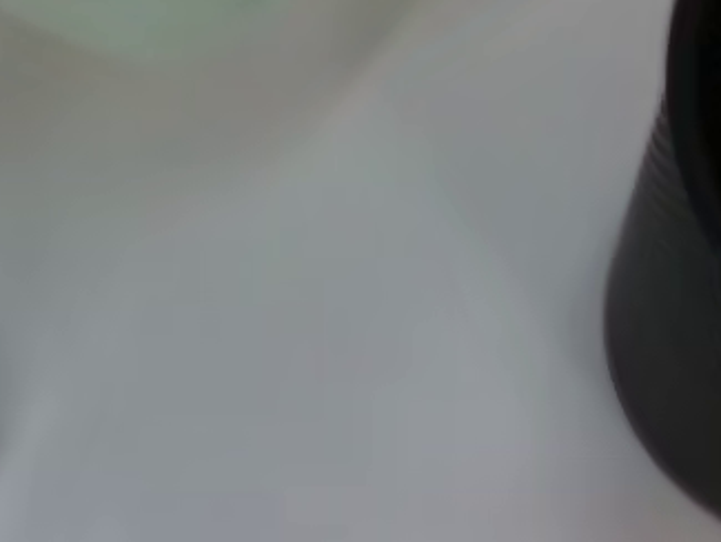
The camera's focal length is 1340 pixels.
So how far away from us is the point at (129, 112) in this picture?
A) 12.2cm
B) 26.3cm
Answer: B
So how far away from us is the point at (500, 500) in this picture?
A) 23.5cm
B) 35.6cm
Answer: A
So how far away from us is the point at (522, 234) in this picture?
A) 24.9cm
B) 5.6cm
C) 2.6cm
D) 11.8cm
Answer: A
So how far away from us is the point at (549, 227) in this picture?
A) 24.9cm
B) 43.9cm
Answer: A
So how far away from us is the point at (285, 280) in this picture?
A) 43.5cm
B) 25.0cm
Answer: B
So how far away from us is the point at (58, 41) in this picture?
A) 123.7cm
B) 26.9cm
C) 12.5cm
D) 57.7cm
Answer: B
